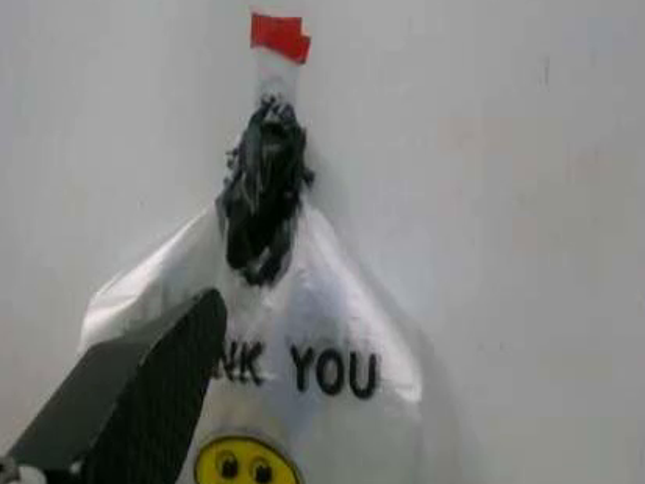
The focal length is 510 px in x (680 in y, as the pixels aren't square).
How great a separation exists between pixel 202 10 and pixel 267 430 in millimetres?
311

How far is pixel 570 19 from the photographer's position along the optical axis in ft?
1.53

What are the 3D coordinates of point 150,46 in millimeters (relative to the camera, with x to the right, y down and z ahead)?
(-166, -143, 532)

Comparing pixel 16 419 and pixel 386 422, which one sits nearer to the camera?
pixel 386 422

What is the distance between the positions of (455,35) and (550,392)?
27.4cm

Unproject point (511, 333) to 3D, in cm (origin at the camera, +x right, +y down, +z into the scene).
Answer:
(18.3, 6.6, 46.8)

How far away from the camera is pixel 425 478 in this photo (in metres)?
0.48

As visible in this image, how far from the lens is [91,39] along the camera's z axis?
542 millimetres

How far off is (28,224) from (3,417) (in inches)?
5.98

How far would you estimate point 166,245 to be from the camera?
502 mm

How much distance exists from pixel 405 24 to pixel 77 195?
0.35 m

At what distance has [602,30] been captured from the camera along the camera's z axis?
463 mm

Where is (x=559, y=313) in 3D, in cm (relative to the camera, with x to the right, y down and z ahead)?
(22.8, 5.1, 46.1)

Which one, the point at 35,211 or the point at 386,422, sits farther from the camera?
the point at 35,211

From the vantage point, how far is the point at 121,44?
53.7 centimetres

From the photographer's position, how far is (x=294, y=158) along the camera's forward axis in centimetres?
46.9

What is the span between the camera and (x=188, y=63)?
52.5 cm

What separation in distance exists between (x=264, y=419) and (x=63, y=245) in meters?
0.25

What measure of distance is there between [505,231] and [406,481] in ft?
0.65

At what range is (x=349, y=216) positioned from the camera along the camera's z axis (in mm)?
496
